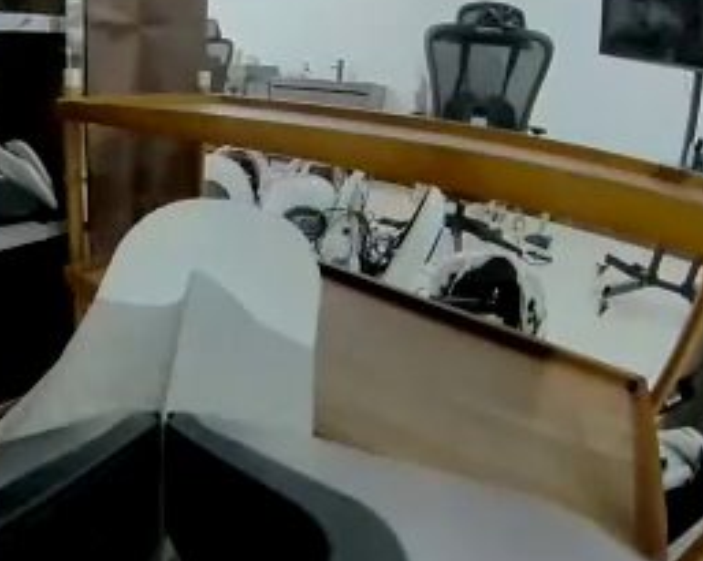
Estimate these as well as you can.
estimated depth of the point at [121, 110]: 30.6 centimeters
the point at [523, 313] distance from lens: 96.3 centimeters
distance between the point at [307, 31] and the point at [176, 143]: 304.4 centimeters
